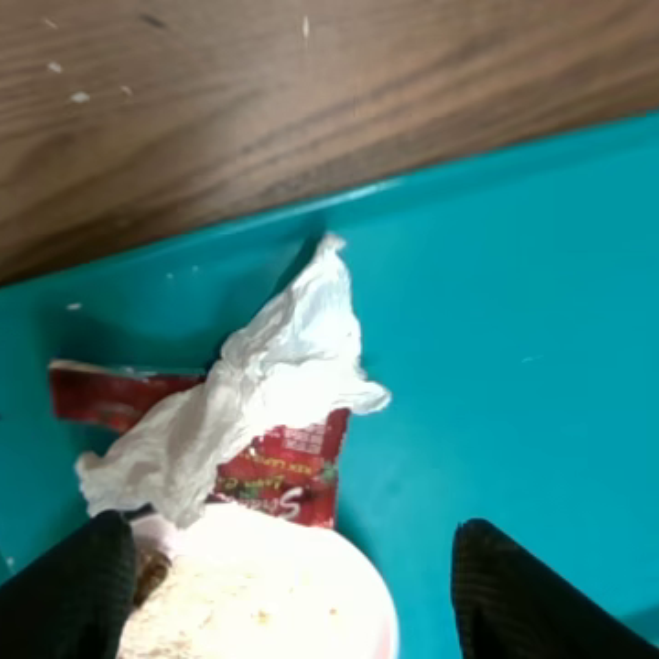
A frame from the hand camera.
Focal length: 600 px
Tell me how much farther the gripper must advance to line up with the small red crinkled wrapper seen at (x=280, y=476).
Roughly 5.6 inches ahead of the tips.
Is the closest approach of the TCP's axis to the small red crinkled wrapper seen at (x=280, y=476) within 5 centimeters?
No.
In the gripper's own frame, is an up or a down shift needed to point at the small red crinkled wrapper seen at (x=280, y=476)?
It's down.
